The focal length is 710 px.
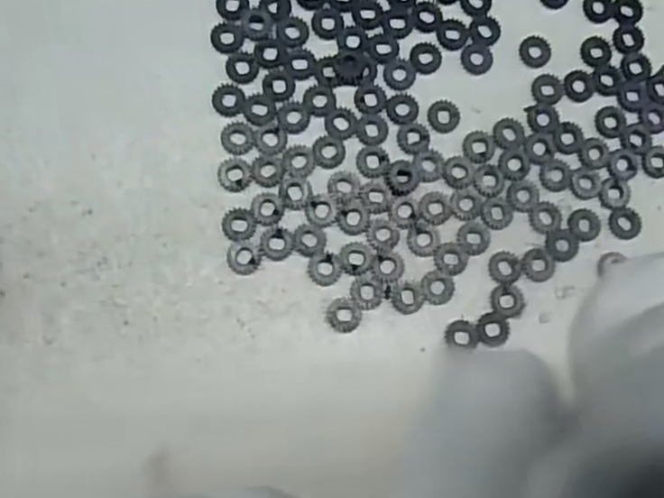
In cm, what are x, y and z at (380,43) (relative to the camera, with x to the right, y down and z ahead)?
(1.6, -6.7, 23.3)

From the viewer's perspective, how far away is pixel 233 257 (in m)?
0.220

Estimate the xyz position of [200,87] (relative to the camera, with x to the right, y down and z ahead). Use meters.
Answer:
(-0.042, -0.052, 0.227)

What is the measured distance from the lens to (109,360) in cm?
21.1

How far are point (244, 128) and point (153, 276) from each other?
0.178ft

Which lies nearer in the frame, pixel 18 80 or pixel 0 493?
pixel 0 493

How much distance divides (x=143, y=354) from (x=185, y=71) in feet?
0.294

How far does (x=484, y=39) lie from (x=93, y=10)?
5.03 inches

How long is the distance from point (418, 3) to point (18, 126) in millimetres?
134

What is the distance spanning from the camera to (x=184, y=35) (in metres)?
0.229

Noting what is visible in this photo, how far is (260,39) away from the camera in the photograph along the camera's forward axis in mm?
230

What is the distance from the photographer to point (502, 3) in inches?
9.41

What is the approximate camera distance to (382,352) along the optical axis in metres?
0.218

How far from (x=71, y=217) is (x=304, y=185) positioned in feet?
0.237

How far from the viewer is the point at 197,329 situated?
0.707 ft

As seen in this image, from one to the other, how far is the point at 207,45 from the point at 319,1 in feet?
0.131

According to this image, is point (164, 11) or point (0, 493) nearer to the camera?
point (0, 493)

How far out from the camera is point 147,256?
0.218 metres

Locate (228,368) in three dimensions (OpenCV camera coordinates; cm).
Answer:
(-3.1, 3.6, 21.3)

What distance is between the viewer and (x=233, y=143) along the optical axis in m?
0.225

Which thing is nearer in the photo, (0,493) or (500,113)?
(0,493)
